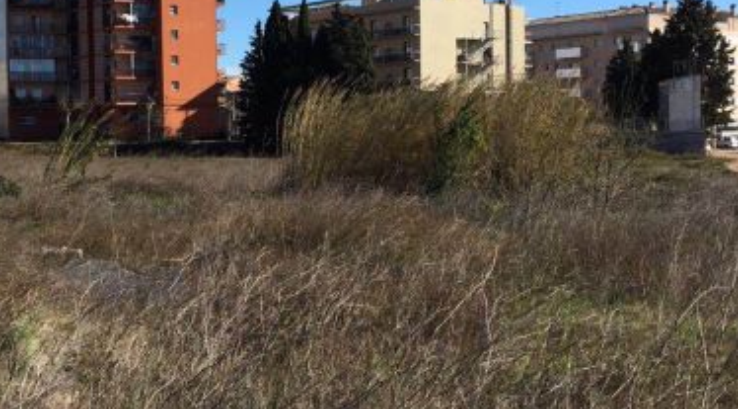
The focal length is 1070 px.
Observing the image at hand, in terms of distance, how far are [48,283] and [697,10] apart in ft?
217

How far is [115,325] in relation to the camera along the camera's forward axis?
14.4 ft

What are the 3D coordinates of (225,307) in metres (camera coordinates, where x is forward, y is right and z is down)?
(4.29, -0.58, 0.42)

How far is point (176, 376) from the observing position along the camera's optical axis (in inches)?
134

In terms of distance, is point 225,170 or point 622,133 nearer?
point 622,133

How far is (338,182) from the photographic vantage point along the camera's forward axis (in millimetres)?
16646

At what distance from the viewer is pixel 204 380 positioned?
3372 millimetres

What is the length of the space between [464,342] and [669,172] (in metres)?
20.5

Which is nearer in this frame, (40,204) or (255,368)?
(255,368)

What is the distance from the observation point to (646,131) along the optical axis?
2021 centimetres

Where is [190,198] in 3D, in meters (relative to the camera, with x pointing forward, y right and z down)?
(16.22, -2.75, -0.09)

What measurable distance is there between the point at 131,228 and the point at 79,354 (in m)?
7.12

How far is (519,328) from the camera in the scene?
4.69 m

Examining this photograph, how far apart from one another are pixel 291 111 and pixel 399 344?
597 inches

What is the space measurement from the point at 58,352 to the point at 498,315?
1.90 meters

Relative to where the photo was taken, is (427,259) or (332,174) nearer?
(427,259)

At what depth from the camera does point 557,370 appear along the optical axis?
13.8 ft

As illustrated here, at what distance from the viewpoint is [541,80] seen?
18852 mm

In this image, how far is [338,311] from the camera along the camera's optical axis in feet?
14.8

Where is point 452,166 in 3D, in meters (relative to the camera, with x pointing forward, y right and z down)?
(16.41, 1.27, -0.57)

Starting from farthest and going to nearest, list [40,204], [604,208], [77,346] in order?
1. [40,204]
2. [604,208]
3. [77,346]

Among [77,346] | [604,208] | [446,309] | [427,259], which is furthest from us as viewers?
[604,208]

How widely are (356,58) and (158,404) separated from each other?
62112mm
